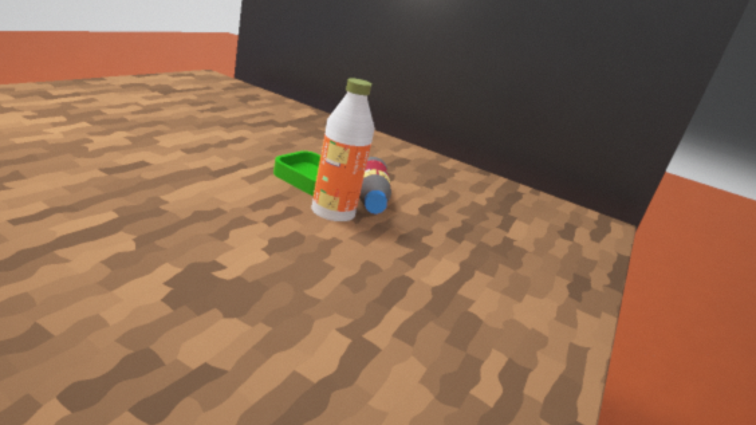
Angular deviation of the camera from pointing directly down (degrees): 65
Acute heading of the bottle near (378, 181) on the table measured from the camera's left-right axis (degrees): 87
